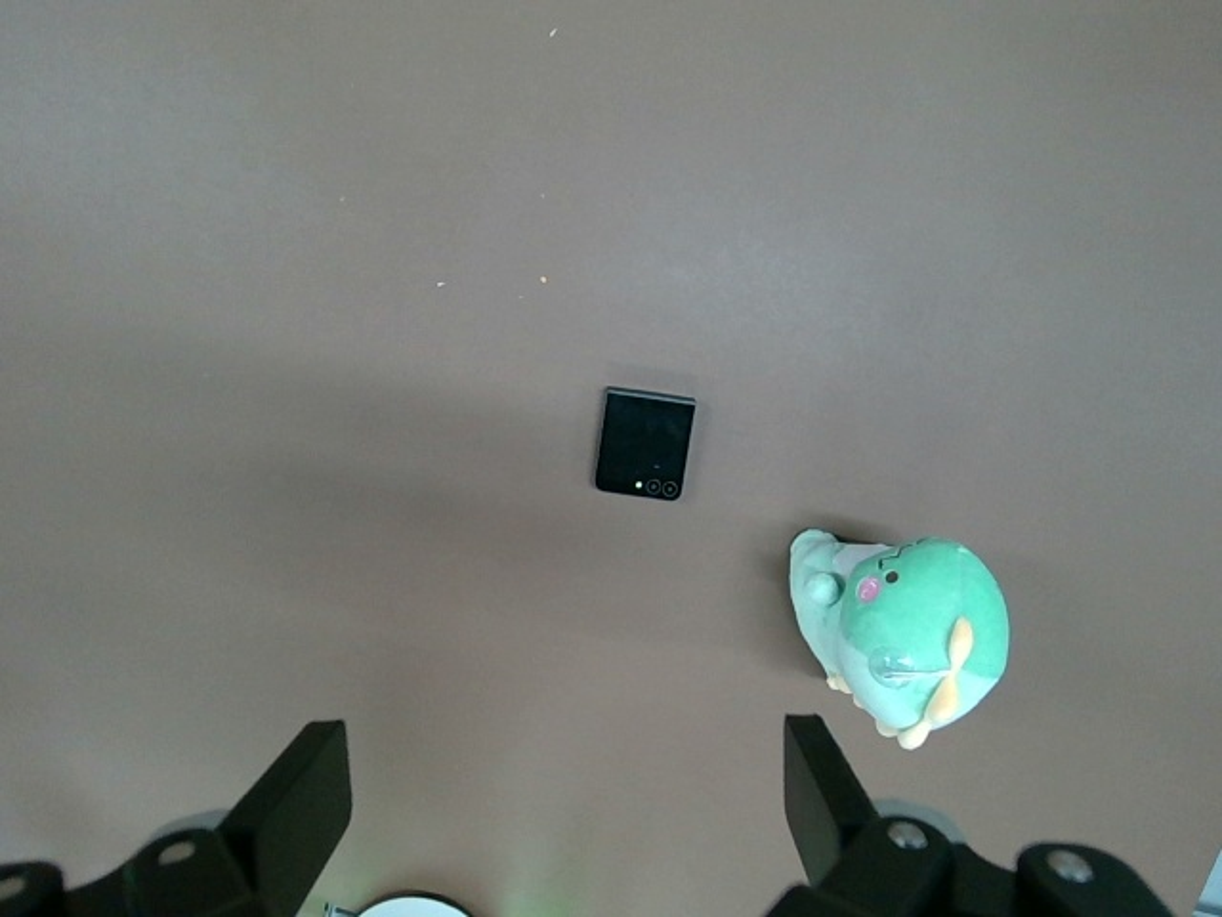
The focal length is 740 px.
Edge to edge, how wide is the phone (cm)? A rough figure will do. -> 7
